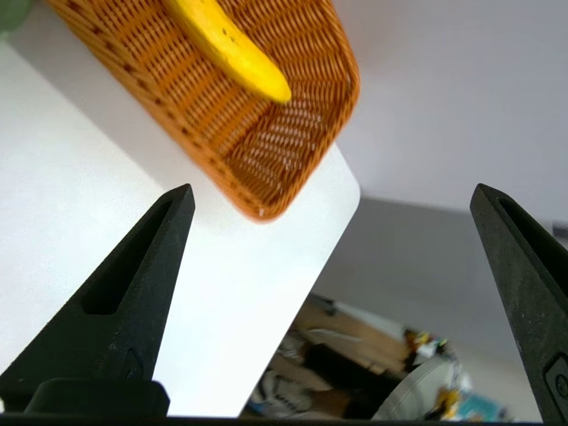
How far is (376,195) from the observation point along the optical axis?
580mm

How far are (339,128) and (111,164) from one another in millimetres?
201

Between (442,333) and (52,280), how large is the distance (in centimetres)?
71.7

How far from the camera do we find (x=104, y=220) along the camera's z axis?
31.3 centimetres

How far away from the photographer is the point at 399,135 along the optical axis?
44.6 cm

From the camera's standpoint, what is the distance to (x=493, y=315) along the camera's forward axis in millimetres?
668

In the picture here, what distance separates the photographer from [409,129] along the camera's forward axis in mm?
431

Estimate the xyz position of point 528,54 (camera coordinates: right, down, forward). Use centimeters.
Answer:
(19.9, -12.9, 30.2)

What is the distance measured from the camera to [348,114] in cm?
36.8

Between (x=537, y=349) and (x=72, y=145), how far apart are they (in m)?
0.308

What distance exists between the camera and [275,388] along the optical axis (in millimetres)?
1142

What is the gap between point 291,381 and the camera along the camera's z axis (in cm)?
119.7

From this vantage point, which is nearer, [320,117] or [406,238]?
[320,117]

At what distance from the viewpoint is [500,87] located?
1.102 feet

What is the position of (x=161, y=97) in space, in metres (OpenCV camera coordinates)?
(-0.077, -0.073, 0.245)

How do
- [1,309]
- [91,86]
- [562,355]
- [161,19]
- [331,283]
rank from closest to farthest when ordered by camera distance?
[562,355]
[1,309]
[91,86]
[161,19]
[331,283]

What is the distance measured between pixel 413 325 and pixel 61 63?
30.42 inches

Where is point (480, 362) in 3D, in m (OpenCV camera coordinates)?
(0.495, 0.379, 0.942)

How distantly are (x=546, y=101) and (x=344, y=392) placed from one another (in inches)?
41.49

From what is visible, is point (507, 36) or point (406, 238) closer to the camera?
point (507, 36)

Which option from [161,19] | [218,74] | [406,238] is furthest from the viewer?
[406,238]

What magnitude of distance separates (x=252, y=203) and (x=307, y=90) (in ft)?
0.501

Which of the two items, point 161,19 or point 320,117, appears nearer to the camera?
point 161,19
